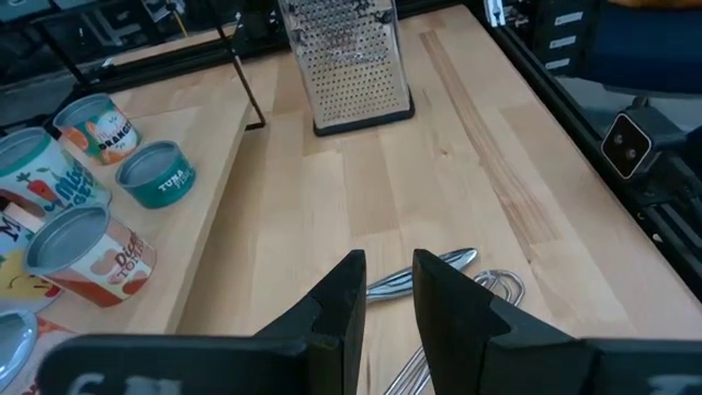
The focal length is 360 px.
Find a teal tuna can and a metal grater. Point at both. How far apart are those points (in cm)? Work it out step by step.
Teal tuna can: pixel (155, 175), depth ≈ 34.2 cm
Metal grater: pixel (342, 31), depth ≈ 35.9 cm
Gap in the image plane ≈ 23.3 cm
Depth gap = 35.9 − 34.2 = 1.7 cm
Straight-line distance = √(gap in the image plane² + depth gap²) = √(23.3² + 1.7²) = 23.4 cm
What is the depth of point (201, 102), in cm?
57.1
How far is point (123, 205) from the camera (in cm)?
36.2
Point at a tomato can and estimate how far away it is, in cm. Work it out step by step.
Pixel: (86, 254)
Edges: (75, 292), (110, 215)
Size in pixels = √((110 − 75)² + (292 − 215)²) = 85 px
True size ≈ 6.1 cm
Depth = focal length × true size / size in pixels = 360 × 6.1 / 85 = 25.8 cm
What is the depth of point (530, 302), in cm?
26.1
